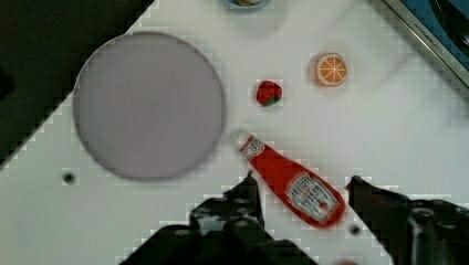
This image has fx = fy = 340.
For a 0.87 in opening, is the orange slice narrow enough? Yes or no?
No
